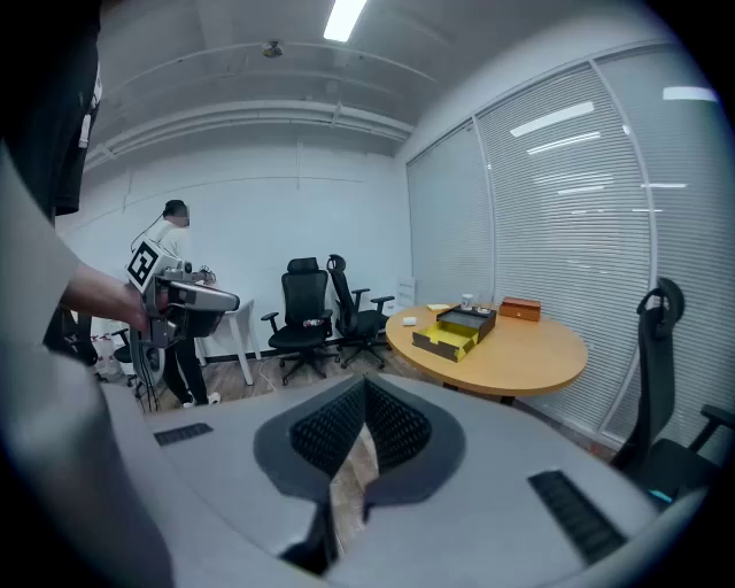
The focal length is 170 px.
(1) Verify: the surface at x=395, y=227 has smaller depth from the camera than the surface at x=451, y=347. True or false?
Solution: False
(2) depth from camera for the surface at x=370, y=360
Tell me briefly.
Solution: 1.84 m or so.
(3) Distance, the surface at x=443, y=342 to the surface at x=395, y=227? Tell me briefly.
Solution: approx 2.08 m
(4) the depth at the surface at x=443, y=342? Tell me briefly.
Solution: I'd say 0.54 m.
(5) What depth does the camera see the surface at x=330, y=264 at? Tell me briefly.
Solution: Roughly 1.70 m.
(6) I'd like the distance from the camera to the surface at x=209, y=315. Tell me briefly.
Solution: I'd estimate 0.20 m.
